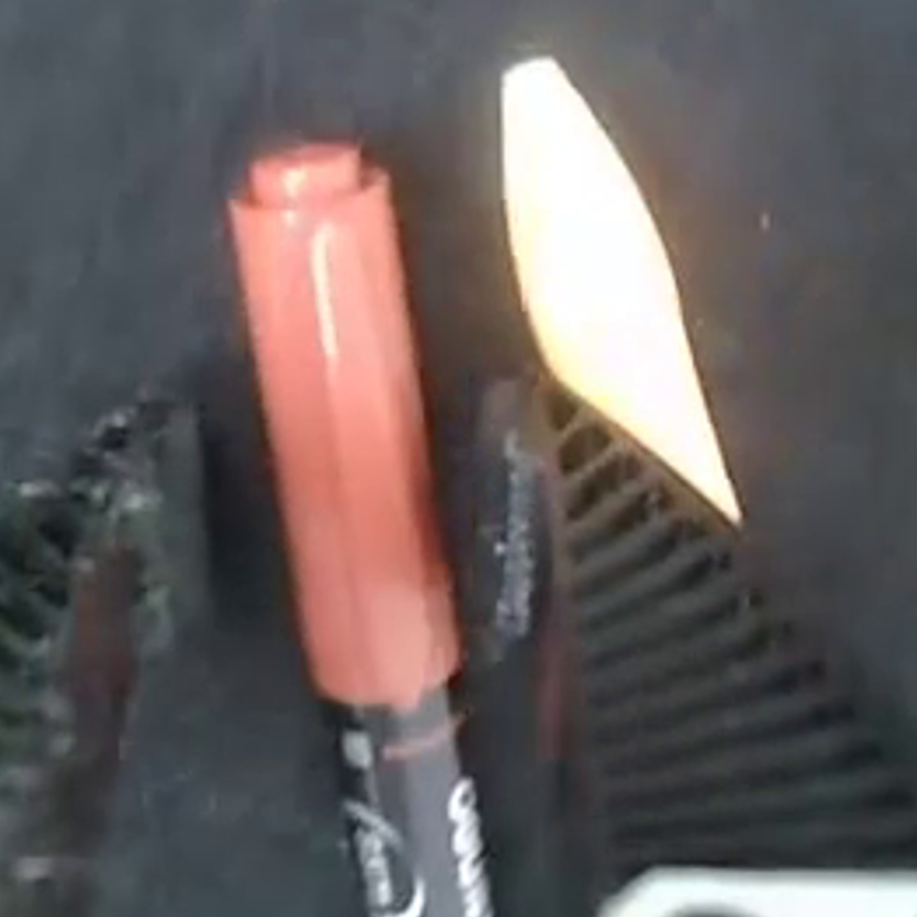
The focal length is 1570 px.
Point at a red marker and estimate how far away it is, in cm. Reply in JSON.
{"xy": [313, 218], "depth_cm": 11.0}
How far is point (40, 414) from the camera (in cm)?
12.0
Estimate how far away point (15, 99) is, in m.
0.115
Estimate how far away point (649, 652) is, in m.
0.098
